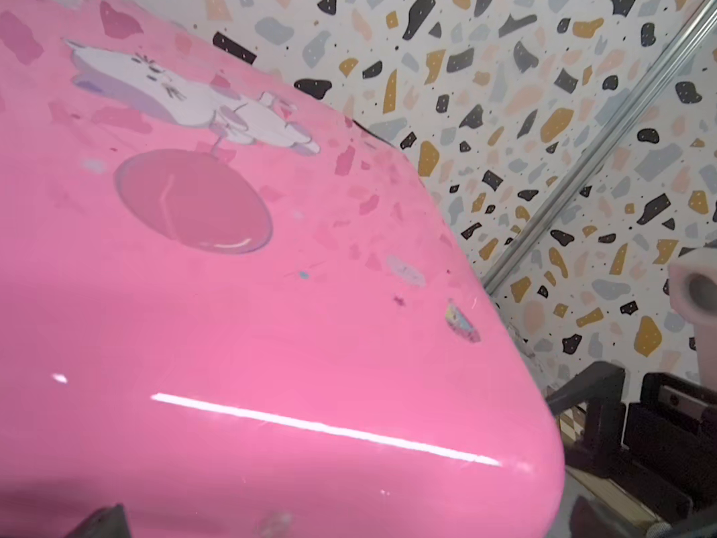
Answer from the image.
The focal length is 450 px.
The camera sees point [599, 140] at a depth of 33.3in.
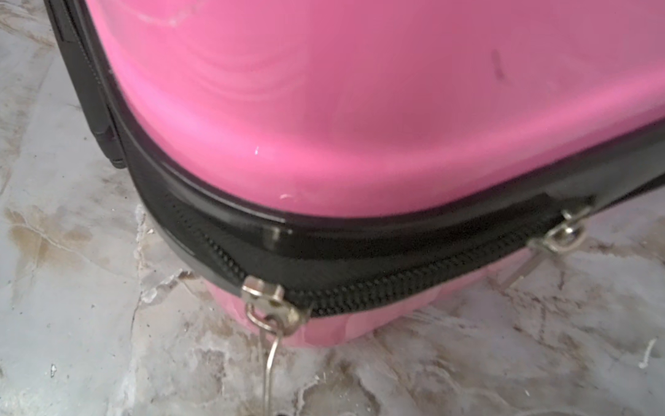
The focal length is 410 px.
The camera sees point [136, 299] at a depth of 8.2in.
